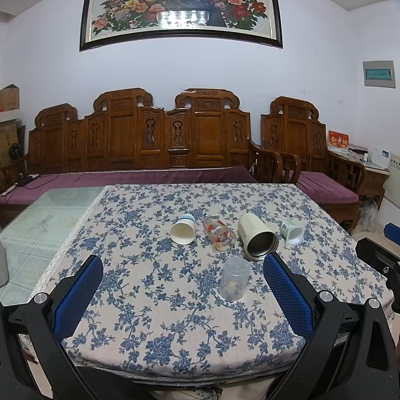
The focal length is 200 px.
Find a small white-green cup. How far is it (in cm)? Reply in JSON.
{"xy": [293, 232], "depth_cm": 52.2}
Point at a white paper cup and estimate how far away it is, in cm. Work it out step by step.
Pixel: (183, 229)
Opposite edges: (173, 241), (195, 220)
Size in the image = √((195 − 173)² + (241 − 220)²) = 30 px
True size ≈ 8.7 cm
Depth = focal length × true size ÷ size in the image = 200 × 8.7 ÷ 30 = 58.0 cm
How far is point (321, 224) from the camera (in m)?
0.620
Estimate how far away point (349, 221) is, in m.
1.118
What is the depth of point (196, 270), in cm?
46.6
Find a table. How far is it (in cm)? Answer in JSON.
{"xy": [152, 319], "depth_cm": 34.0}
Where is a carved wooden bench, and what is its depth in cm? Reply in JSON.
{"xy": [152, 141], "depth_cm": 155.5}
